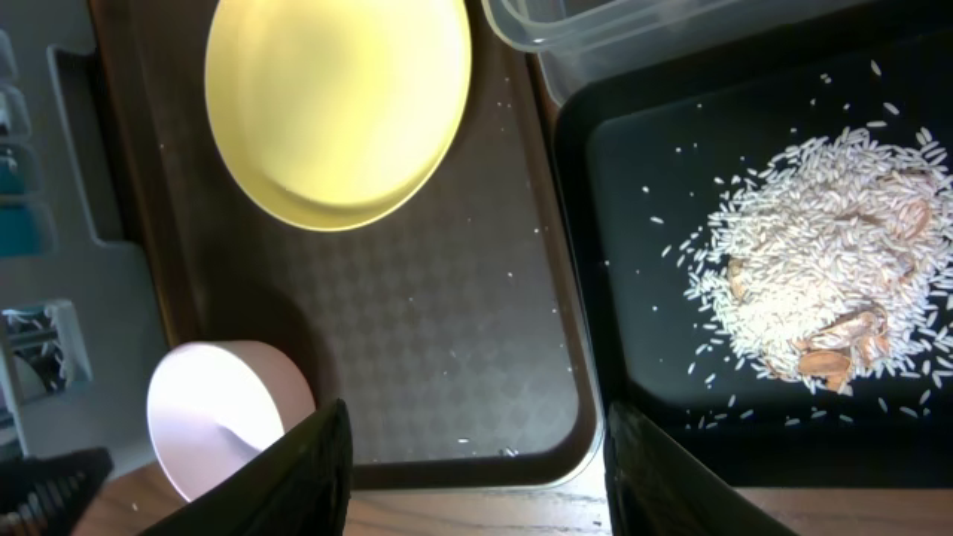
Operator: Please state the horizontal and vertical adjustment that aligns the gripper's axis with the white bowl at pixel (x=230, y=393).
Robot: left 18 centimetres; down 16 centimetres
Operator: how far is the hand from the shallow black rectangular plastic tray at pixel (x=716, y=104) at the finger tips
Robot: 21 centimetres
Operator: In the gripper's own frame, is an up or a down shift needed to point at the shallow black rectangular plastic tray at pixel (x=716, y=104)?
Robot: up
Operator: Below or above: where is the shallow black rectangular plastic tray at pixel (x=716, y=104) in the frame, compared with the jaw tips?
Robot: above
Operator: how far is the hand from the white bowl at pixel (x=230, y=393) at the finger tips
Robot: 32 centimetres
